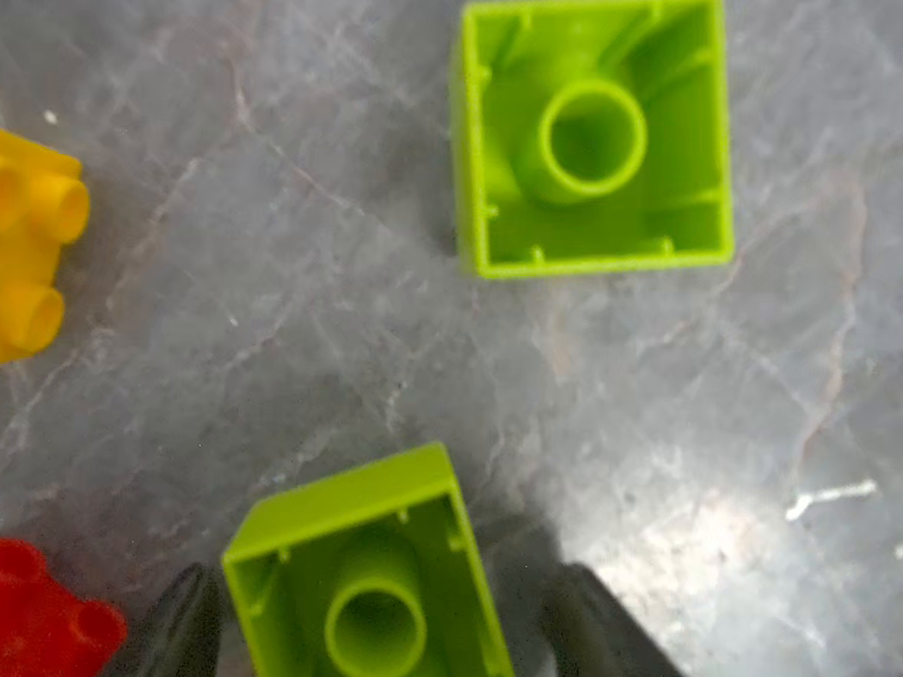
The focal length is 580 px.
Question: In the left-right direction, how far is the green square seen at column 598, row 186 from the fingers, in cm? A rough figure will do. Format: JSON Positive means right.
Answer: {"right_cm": 3}

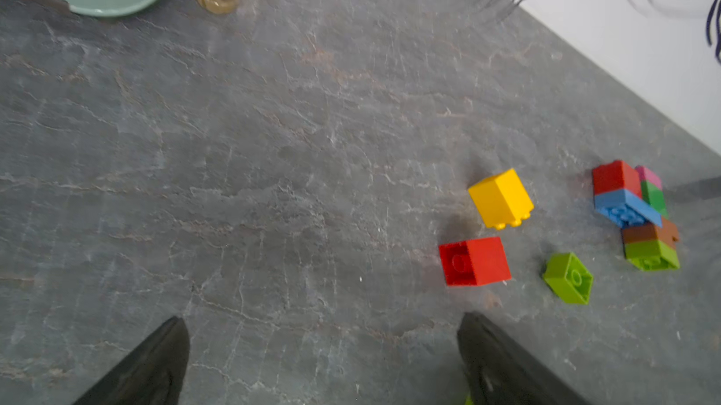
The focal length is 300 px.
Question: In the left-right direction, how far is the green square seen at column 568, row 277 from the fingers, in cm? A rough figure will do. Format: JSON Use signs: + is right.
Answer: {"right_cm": 23}

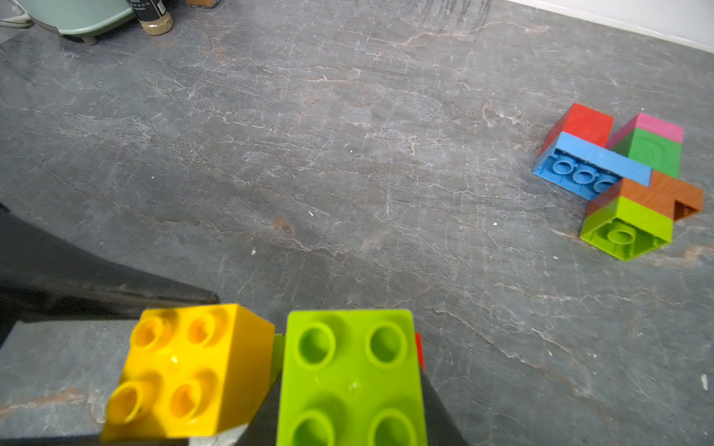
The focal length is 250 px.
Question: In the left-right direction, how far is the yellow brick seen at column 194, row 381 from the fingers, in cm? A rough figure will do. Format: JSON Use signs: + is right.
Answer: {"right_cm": -4}

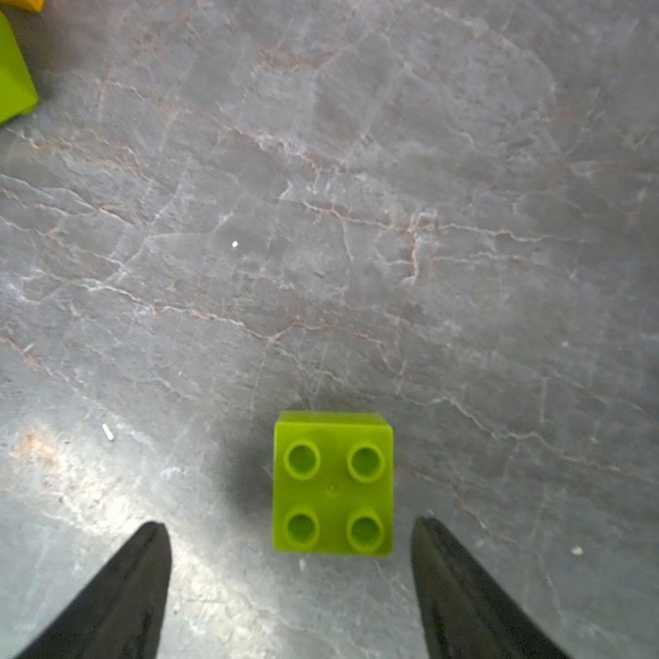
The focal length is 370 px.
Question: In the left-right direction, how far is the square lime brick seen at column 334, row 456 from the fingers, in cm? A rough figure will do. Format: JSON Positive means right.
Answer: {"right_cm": 1}

